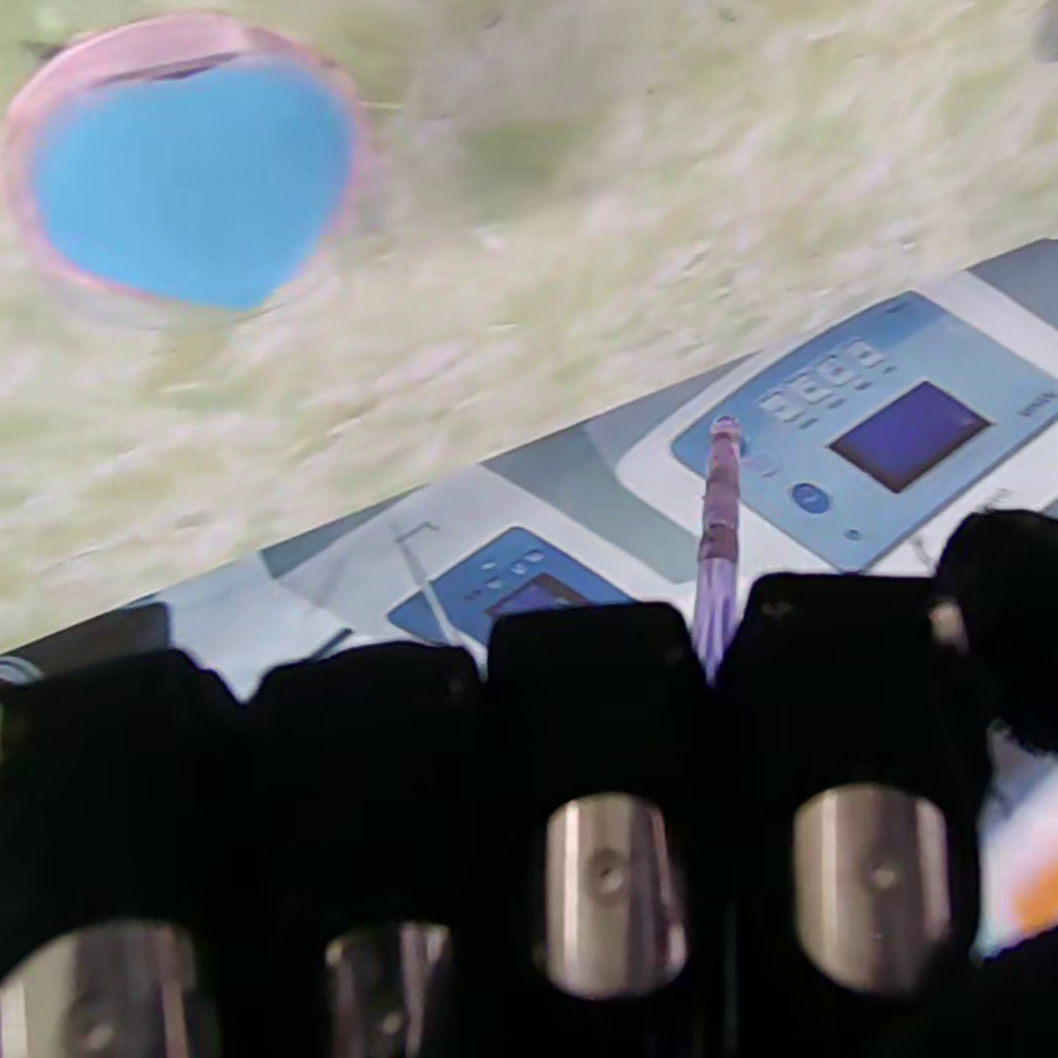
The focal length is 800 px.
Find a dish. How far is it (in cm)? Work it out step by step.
Position in the image: (177, 174)
Endpoints: (8, 107), (348, 210)
Span in pixels = sqrt((348 - 8)**2 + (210 - 107)**2) = 355 px
Real span ~ 8.8 cm
Distance from the camera = focal length * real span / span in pixels = 800 * 8.8 / 355 = 19.8 cm
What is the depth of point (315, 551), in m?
0.504
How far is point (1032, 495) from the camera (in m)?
0.635
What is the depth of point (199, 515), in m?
0.359
